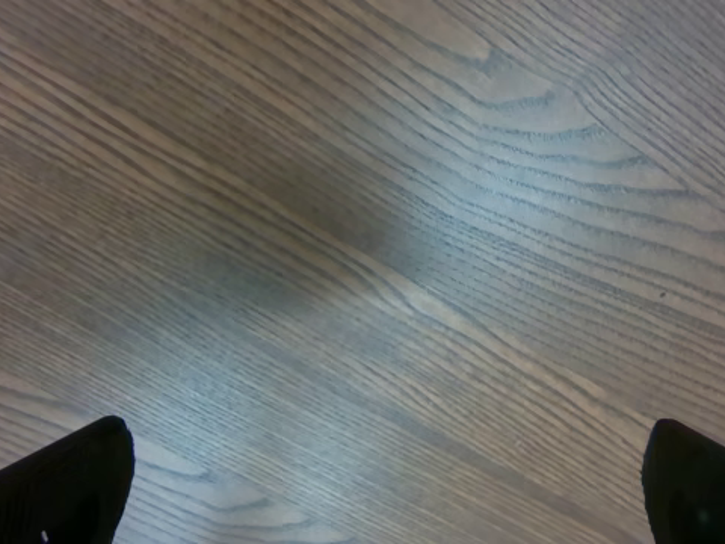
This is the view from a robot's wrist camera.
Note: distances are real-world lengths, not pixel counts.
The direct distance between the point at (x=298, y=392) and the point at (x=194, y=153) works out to 5.5 in.
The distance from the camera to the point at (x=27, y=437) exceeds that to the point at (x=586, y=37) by 1.8 in.
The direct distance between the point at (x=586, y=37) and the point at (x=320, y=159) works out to 5.8 in.
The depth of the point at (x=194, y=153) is 9.8 in.
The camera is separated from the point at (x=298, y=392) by 11.1 in.
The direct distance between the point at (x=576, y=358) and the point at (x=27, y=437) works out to 12.6 in.
